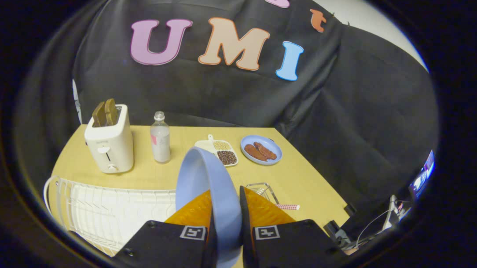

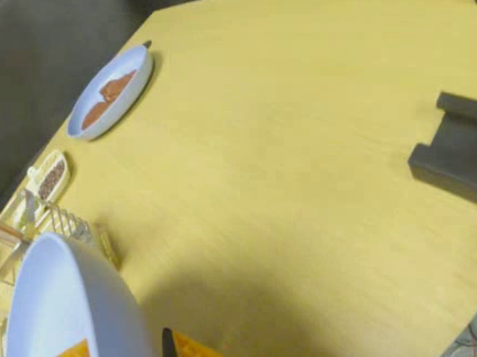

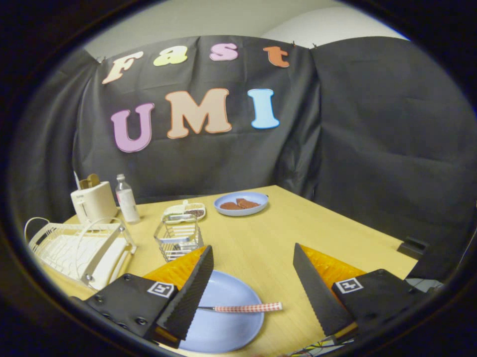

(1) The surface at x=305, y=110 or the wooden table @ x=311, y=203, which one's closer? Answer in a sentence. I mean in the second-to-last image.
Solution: Of the two, the wooden table @ x=311, y=203 and the surface at x=305, y=110, the one nearest the camera is the wooden table @ x=311, y=203.
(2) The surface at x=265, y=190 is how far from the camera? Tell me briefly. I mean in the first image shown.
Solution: The depth of the surface at x=265, y=190 is 46.3 cm.
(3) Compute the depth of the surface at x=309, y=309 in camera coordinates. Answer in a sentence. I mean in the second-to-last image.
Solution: In camera coordinates, the surface at x=309, y=309 has a depth of 19.5 cm.
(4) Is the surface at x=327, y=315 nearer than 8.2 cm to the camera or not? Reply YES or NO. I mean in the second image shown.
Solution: NO
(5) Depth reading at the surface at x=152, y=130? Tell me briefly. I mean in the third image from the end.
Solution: The depth of the surface at x=152, y=130 is 38.0 cm.
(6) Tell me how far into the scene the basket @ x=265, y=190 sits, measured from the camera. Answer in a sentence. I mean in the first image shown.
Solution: The distance between the lens and the basket @ x=265, y=190 is 45.1 cm.
